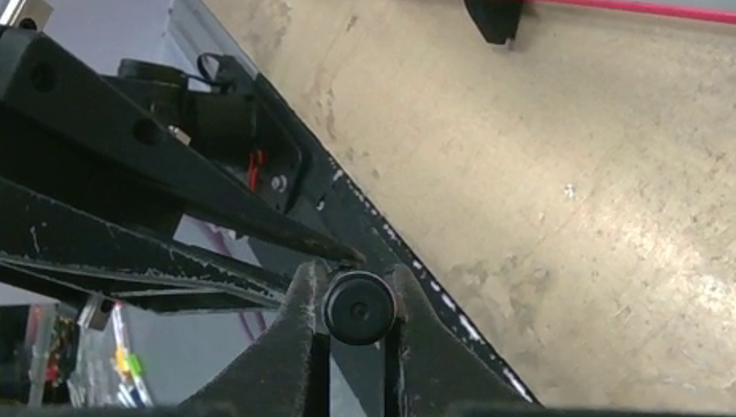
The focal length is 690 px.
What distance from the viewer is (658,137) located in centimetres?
29.6

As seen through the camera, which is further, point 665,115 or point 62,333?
point 62,333

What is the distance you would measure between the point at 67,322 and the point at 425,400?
1.453 meters

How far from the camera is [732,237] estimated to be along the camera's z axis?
0.269 m

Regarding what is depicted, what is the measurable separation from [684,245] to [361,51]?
275 millimetres

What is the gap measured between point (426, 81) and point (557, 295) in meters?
0.160

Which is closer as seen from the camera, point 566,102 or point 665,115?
point 665,115

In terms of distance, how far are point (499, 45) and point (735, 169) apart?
0.149 meters

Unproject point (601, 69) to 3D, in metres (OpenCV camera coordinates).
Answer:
(0.109, -0.065, 0.321)

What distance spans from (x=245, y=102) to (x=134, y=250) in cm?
41.1

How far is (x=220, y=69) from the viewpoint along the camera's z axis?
2.199 ft

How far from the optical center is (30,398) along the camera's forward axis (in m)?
1.613

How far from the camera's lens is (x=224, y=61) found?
665 mm

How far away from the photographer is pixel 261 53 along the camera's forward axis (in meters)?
0.621

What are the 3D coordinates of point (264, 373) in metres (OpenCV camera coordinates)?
(-0.013, 0.020, 0.086)

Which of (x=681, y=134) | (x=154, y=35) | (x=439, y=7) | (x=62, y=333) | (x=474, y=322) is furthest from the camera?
(x=62, y=333)

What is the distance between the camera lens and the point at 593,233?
32.3 centimetres

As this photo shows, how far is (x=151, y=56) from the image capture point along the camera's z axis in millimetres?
840

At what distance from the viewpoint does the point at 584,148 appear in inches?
12.93

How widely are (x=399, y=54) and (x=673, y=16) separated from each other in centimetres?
20.5

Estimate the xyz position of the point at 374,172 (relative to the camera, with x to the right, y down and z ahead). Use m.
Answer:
(0.004, -0.024, 0.472)

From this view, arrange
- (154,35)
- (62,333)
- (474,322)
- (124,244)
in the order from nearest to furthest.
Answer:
(124,244) → (474,322) → (154,35) → (62,333)

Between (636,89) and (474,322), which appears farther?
(474,322)
